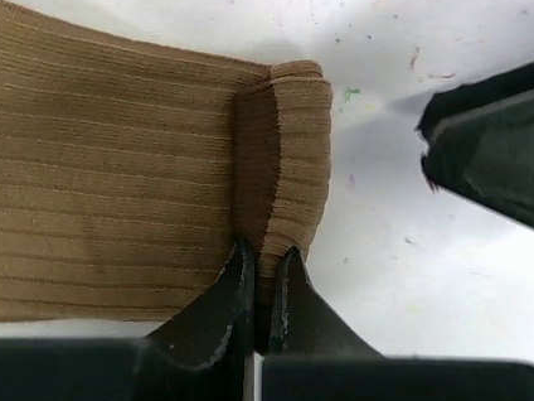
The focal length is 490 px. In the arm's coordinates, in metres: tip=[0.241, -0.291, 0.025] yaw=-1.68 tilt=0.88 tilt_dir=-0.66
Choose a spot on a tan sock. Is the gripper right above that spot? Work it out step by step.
Tan sock: at (81, 169)
Where the gripper would land: (250, 244)
Gap right in the picture ~ -0.050 m
Gap up in the picture ~ 0.027 m
Picture right, in the arm's axes = (cos(yaw), sin(yaw)) = (cos(-1.68), sin(-1.68)) = (-0.109, -0.994)
Picture up, in the arm's axes = (-sin(yaw), cos(yaw)) = (0.994, -0.109)
Move = gap right * picture right + gap up * picture up = -0.050 * (-0.109, -0.994) + 0.027 * (0.994, -0.109) = (0.032, 0.047) m
Target = tip + move = (0.241, -0.291) + (0.032, 0.047) = (0.273, -0.244) m
Length of the move = sqrt(0.032**2 + 0.047**2) = 0.057 m
Lined up (within 0.02 m)? 0.057 >= 0.02, so no
